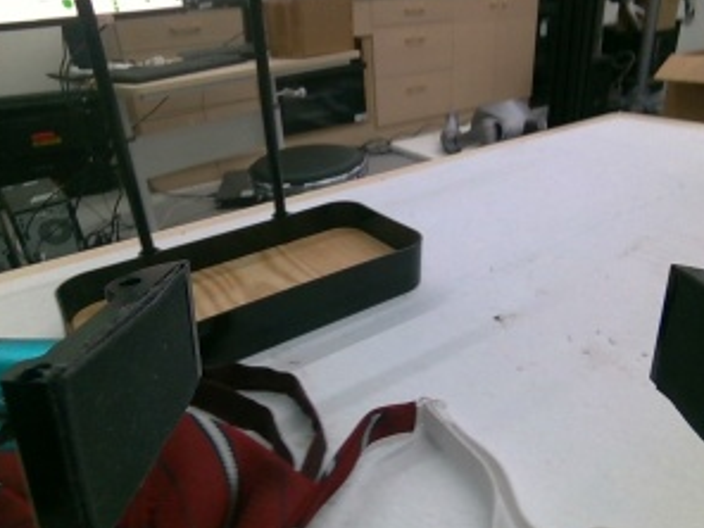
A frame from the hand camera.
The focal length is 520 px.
Of the two, point x=253, y=122 and point x=624, y=208, the one nearest the camera is point x=624, y=208.
In camera coordinates, point x=700, y=243 has a depth of 0.346 m.
The estimated depth of point x=360, y=74 from the camera is 2.833 m.
The camera is separated from point x=172, y=503 by 0.165 m.
The picture puts point x=303, y=108 at a depth of 2.687 m.
Point x=552, y=455 has a depth from the camera of 0.200 m.
